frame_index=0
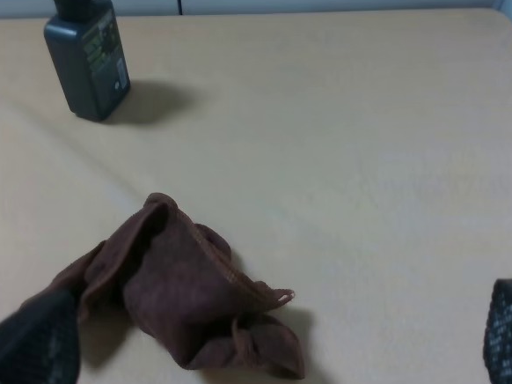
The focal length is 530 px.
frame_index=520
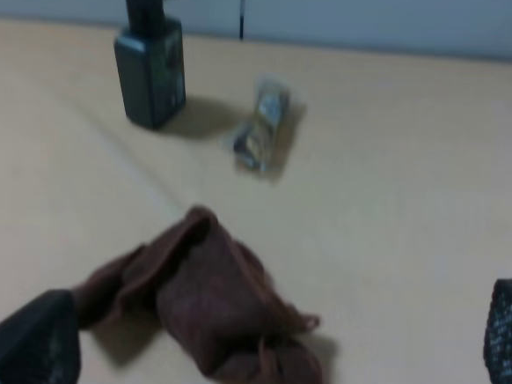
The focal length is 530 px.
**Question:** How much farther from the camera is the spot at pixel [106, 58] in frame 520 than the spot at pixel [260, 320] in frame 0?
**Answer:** 0.271 m

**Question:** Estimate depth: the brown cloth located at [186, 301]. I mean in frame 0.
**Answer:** 0.348 m

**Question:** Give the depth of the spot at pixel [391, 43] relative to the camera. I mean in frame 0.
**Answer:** 0.632 m

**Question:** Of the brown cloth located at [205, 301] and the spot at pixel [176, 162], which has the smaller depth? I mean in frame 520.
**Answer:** the brown cloth located at [205, 301]

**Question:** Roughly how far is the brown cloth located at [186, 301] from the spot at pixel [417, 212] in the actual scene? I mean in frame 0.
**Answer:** 0.233 m

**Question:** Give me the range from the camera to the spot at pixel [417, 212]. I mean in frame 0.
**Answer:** 0.475 m

